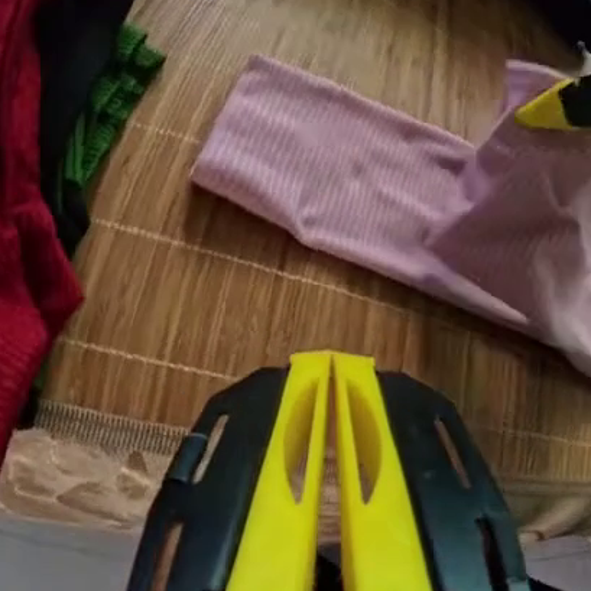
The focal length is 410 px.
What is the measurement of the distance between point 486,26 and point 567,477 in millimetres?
711

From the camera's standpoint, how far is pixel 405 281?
402mm

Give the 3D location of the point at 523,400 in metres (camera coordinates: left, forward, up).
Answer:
(-0.279, 0.436, -0.121)

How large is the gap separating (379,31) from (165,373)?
50.1cm

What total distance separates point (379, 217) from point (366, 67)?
21.7 centimetres

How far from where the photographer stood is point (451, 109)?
0.495m

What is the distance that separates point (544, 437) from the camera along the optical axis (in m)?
0.437

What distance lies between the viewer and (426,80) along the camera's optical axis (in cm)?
49.3

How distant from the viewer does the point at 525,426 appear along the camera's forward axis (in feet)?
1.412

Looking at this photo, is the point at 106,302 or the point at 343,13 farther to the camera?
the point at 343,13

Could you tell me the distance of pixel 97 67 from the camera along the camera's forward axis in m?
0.310

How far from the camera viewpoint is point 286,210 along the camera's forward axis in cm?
37.6

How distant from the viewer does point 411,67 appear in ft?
1.607

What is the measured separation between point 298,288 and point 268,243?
51mm

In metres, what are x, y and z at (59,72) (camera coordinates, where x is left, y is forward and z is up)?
(0.186, 0.275, 0.183)

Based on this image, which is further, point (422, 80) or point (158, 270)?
point (422, 80)

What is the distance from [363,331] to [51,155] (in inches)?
12.33

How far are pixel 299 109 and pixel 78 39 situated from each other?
0.726 feet

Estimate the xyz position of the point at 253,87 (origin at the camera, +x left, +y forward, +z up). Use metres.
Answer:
(0.045, 0.398, 0.215)

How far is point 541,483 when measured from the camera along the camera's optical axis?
42.4cm
